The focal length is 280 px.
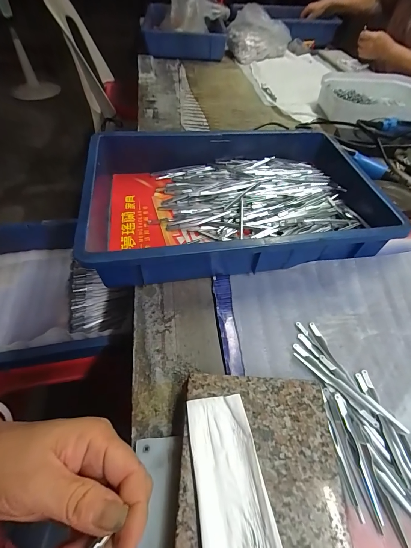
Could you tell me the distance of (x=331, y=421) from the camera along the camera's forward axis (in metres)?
0.282

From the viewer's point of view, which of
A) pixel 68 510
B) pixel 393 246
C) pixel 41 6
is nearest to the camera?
pixel 68 510

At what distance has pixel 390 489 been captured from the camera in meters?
0.253

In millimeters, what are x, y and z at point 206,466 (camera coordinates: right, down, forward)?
(2, 158, 235)

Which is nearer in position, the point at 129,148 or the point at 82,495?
the point at 82,495

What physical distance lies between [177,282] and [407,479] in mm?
316

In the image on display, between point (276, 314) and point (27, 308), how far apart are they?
0.473 m

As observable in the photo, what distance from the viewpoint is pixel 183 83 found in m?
0.858

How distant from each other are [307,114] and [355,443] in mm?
753

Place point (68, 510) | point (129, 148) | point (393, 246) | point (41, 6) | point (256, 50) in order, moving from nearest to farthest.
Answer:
point (68, 510) < point (393, 246) < point (129, 148) < point (256, 50) < point (41, 6)

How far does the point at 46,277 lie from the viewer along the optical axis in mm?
585

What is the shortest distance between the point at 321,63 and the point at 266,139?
0.805 meters

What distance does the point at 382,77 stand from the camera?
0.768 m

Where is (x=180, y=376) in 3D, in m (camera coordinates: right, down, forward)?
(-0.026, 0.112, 0.313)

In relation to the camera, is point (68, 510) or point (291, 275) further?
point (291, 275)

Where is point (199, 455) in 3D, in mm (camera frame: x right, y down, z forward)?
(-4, 150, 238)

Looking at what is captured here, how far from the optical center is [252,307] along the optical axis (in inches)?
14.40

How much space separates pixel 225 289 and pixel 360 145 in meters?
0.495

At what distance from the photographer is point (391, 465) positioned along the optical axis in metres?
0.262

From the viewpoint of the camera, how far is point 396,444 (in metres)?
0.271

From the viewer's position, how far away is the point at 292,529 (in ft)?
0.707

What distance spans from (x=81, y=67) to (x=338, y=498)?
1520 mm

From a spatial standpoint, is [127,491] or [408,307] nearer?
[127,491]
